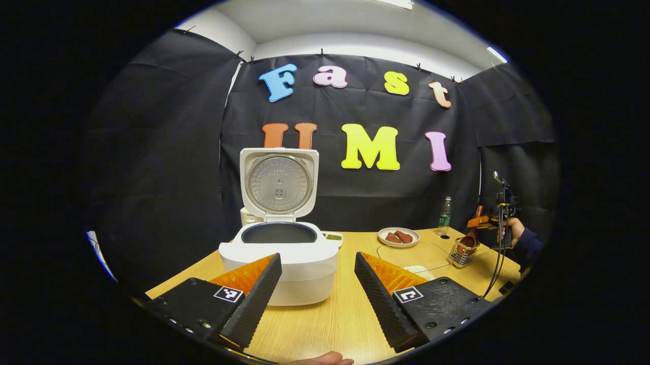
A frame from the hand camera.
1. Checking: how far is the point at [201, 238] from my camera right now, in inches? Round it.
25 inches, roughly.
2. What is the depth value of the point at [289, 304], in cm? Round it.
The depth is 22 centimeters.
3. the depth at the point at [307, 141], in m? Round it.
It's roughly 0.87 meters from the lens.
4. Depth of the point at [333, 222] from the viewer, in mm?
The point at [333, 222] sits about 859 millimeters away.
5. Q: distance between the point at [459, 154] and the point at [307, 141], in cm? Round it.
My estimate is 94 centimeters.
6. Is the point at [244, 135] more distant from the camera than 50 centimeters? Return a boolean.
true
